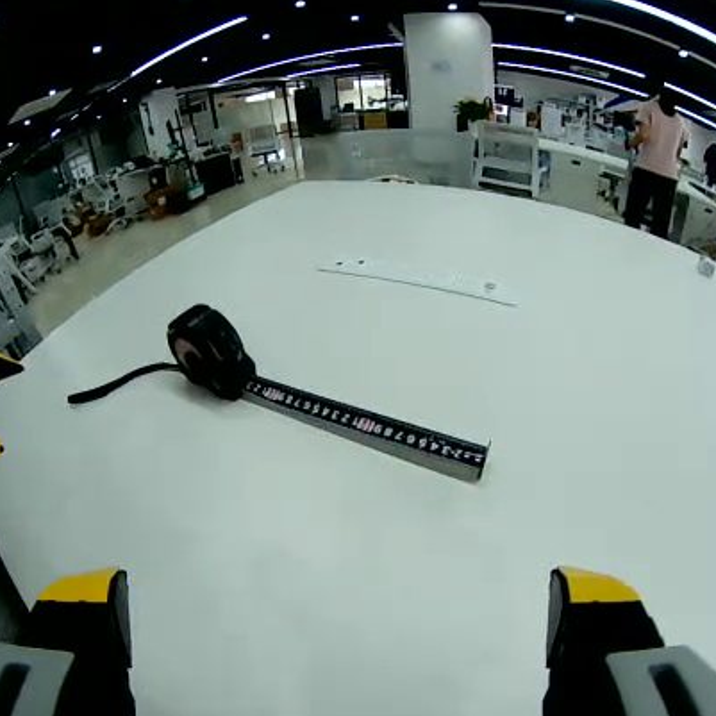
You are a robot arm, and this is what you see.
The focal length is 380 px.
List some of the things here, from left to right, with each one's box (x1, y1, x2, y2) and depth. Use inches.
- black tape measure: [68, 304, 489, 480], 12.9 in
- white office chair: [248, 123, 286, 177], 191.4 in
- white ruler: [318, 257, 518, 307], 18.3 in
- green potted plant: [454, 98, 493, 132], 110.7 in
- white office chair: [473, 121, 543, 196], 88.0 in

